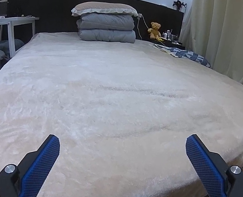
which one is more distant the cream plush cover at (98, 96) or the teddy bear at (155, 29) the teddy bear
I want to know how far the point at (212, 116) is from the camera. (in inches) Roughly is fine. approx. 17in
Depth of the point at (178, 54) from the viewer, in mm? approx. 1453mm
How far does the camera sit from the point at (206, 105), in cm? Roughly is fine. approx. 49cm
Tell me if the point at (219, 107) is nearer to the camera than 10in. no
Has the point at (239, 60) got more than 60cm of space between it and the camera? yes
